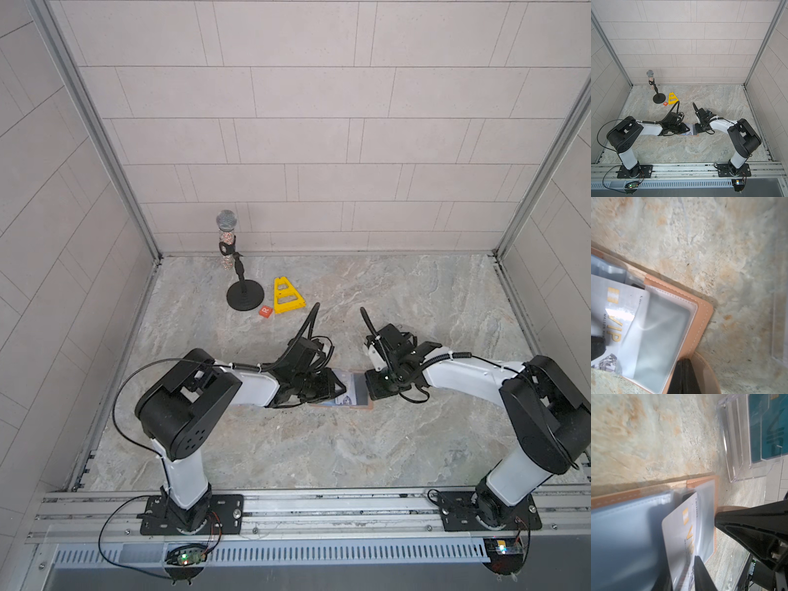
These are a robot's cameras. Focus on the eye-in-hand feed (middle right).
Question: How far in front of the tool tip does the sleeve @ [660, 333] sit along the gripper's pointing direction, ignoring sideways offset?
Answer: around 1.3 centimeters

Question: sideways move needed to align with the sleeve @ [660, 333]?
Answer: 2.1 centimeters to the left

